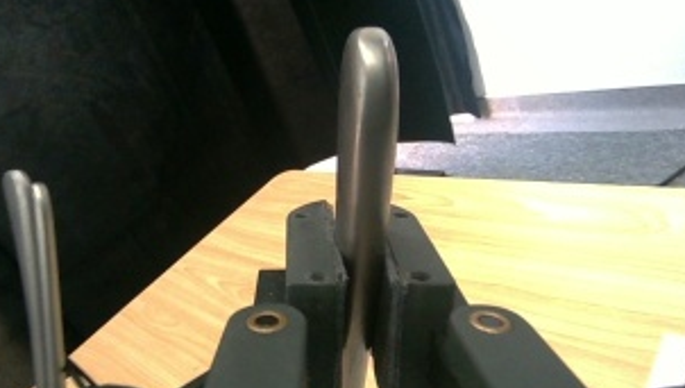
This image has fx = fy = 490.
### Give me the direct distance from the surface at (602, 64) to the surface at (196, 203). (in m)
1.35

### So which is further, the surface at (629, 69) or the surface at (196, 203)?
surface at (629, 69)

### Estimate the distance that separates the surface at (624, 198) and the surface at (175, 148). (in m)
1.16

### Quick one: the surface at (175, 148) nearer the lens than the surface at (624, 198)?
Nope.

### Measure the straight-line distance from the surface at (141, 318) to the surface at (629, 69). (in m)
1.64

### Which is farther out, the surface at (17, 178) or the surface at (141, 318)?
surface at (141, 318)

